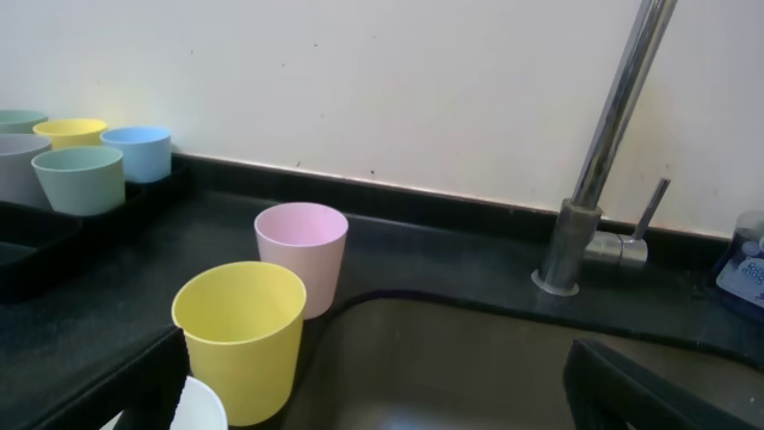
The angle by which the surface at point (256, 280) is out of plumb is 18°.
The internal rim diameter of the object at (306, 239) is 6.3cm.
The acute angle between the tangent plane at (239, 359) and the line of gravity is 2°.
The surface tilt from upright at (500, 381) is 88°.
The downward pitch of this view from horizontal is 26°.
